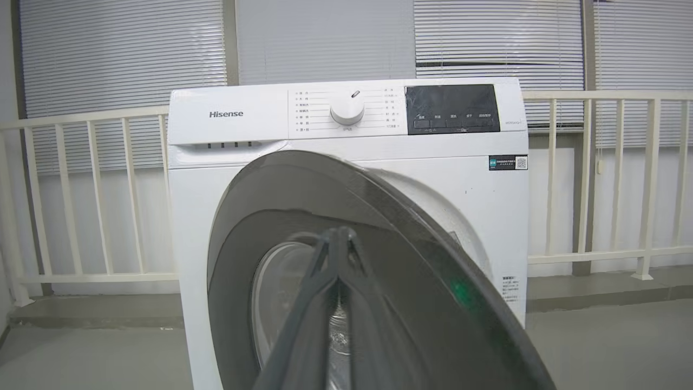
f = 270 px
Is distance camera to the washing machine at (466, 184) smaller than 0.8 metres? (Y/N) Y
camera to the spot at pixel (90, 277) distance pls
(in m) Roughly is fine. Maybe 1.17 metres.
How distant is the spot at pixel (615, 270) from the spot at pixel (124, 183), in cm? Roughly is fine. 250 centimetres
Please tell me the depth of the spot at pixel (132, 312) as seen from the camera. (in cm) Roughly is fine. Roughly 120 centimetres.
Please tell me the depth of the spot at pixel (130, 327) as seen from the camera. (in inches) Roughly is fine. Approximately 46 inches.
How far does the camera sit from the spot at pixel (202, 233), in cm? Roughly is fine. Close to 44 centimetres.
